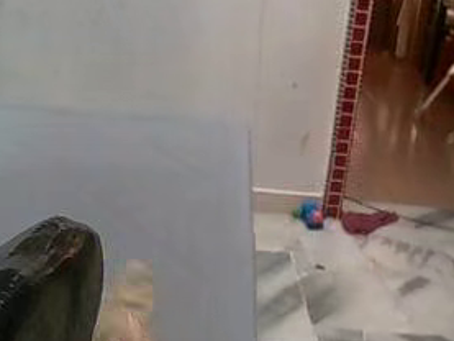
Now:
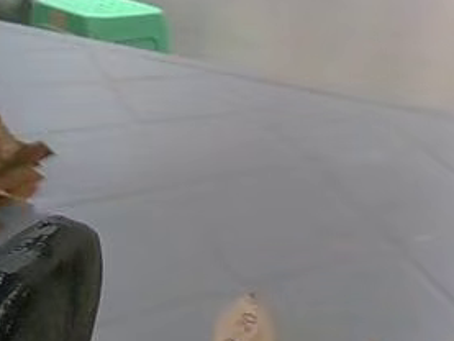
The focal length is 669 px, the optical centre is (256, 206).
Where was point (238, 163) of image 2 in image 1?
out of view
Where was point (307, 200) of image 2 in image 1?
[52, 198]
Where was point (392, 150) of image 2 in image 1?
[132, 150]
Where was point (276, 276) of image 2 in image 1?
hidden
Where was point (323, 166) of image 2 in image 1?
[69, 170]
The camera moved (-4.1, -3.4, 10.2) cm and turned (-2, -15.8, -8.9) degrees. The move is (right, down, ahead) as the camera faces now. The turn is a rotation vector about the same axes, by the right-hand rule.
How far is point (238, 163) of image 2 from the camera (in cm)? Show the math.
In image 1: out of view, so can't triangulate
Depth ≈ 47.5 cm
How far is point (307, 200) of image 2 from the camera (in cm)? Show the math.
In image 1: (52, 198)
Lens distortion: small
Without the rotation = (52, 198) rotated by (2, 15.8, 8.9) degrees = (247, 159)
Shift in x = 247 - 307 = -60 px
Pixels from centre = 247 - 256 = -9 px
Depth = (focal length * move right - pixels from centre * move ahead) / shift = (669 * (-4.1) - (-9) * 10.2) / (-60) = (-2742.9 - (-91.8)) / (-60) = -2651.1 / (-60) = 44.2 cm
